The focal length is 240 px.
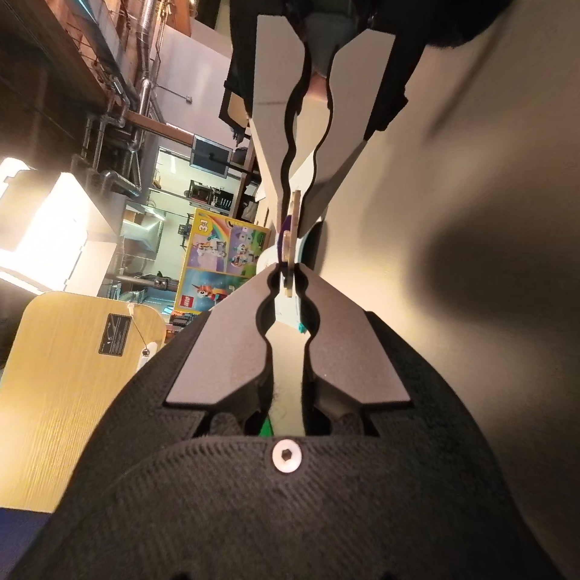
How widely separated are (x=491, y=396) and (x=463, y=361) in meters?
0.015

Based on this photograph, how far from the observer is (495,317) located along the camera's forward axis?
0.094 metres

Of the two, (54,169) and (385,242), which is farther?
(54,169)

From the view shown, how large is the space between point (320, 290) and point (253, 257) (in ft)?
1.250

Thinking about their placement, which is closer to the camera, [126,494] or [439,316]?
[126,494]

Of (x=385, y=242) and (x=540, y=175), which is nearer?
(x=540, y=175)

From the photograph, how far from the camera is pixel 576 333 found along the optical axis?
7.4 cm

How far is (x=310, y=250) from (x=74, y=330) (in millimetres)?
436

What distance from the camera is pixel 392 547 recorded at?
1.55 inches

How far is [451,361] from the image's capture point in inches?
4.19

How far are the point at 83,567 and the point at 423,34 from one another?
192 mm

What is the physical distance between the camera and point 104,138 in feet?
14.248

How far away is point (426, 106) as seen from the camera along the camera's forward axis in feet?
0.507

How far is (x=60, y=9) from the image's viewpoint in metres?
2.921

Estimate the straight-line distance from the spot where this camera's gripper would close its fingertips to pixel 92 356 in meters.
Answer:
0.448

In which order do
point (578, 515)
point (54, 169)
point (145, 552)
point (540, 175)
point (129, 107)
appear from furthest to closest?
point (129, 107) > point (54, 169) > point (540, 175) > point (578, 515) > point (145, 552)

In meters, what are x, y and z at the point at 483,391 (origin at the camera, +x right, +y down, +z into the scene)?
(0.074, 0.039, 0.093)

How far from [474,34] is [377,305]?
0.515ft

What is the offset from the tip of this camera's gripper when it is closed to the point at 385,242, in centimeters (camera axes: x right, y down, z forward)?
(6.4, -1.6, 1.0)

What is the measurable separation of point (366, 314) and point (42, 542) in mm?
95

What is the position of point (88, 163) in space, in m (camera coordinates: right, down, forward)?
(-3.306, -2.064, 3.983)

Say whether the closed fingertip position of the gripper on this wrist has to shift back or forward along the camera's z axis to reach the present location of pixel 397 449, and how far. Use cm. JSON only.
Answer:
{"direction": "back", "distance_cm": 10.1}

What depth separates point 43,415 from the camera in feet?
1.306

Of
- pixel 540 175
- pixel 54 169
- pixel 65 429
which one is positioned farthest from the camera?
pixel 54 169

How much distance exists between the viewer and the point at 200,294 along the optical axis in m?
0.451

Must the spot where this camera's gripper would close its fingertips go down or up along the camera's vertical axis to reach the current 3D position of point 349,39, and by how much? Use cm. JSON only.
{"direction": "up", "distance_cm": 11.4}

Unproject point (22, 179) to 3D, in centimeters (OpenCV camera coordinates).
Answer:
(-48.8, -20.0, 44.3)
